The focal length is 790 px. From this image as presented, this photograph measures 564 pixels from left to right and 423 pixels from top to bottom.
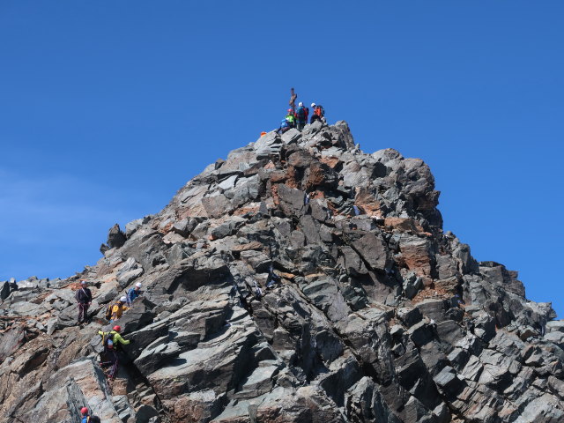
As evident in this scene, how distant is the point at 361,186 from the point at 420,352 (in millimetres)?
17847

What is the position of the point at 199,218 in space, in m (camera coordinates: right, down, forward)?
(-5.58, 0.51, 53.62)

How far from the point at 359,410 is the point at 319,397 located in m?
4.72

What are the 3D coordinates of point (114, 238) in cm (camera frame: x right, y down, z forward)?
(-1220, 195, 5756)

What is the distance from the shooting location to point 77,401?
31.2 metres

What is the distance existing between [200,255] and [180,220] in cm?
1438

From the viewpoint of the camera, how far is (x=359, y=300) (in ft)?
147

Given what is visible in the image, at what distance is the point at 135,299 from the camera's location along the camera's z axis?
3772 cm

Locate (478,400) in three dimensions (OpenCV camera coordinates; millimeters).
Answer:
(10920, 10481, 43906)

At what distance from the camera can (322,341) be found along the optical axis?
131 ft

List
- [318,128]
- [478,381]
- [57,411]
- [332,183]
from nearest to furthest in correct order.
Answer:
[57,411], [478,381], [332,183], [318,128]

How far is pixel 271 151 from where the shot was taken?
62.3m

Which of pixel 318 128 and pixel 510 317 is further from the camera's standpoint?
pixel 318 128

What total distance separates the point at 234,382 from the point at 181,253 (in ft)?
37.2

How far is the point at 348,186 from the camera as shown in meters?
57.9

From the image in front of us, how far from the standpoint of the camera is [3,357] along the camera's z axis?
40.4 metres

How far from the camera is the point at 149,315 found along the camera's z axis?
3597 centimetres

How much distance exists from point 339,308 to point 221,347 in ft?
32.8

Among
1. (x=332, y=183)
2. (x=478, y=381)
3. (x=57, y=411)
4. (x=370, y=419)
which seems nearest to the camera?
(x=57, y=411)

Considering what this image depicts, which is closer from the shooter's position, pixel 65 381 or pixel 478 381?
pixel 65 381

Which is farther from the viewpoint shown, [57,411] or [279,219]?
[279,219]

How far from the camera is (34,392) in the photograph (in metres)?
34.9

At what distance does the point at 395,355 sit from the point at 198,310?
458 inches
